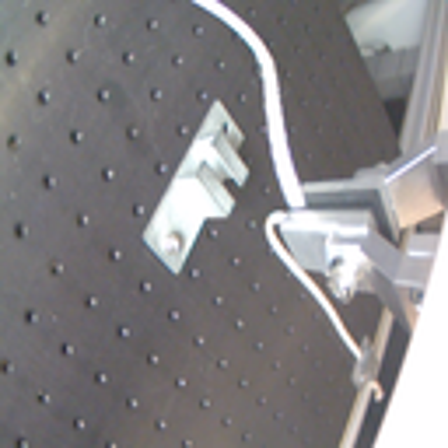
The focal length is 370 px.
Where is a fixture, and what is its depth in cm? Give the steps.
Pixel: (201, 187)
Endpoints: (176, 177), (232, 206)
Span in pixels = √((232 − 176)² + (206 − 177)²) = 63 px
True span ≈ 3.7 cm
Distance = focal length × true span / span in pixels = 370 × 3.7 / 63 = 21.7 cm
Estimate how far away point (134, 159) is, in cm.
21.4
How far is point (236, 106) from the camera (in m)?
0.260
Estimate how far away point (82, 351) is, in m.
0.194
